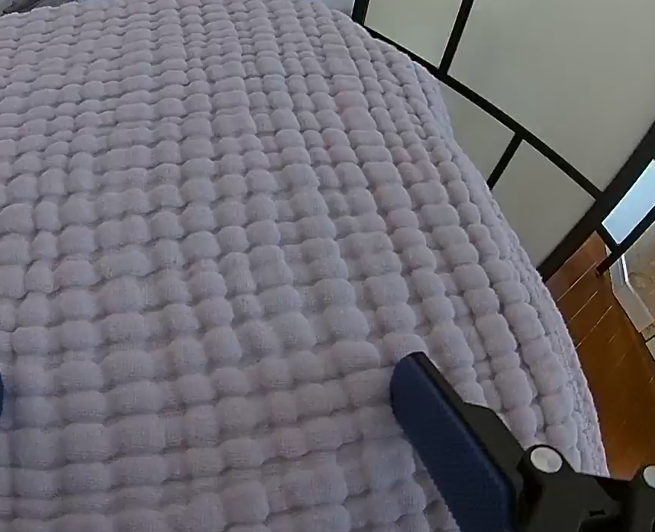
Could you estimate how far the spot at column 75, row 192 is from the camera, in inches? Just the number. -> 5.4
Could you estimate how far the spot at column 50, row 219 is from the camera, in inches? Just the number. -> 5.0
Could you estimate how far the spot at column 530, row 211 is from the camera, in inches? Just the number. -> 42.1
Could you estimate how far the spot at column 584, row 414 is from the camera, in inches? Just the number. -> 5.3
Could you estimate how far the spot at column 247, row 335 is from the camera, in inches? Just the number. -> 4.9
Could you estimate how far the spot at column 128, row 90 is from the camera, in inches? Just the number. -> 6.6
